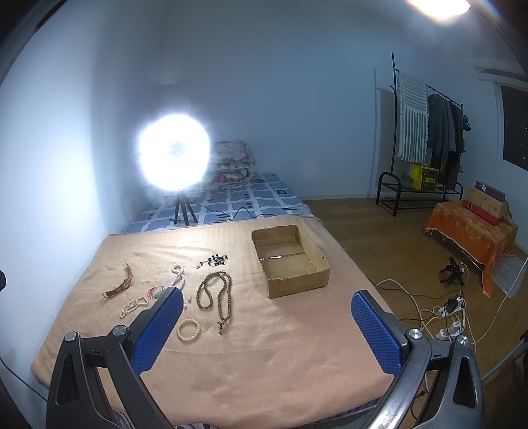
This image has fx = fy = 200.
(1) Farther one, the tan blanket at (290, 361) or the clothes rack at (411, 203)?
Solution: clothes rack
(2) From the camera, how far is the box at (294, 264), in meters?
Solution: 0.599
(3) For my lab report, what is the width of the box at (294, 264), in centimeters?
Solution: 18.1
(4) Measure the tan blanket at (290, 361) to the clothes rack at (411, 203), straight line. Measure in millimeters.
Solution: 2510
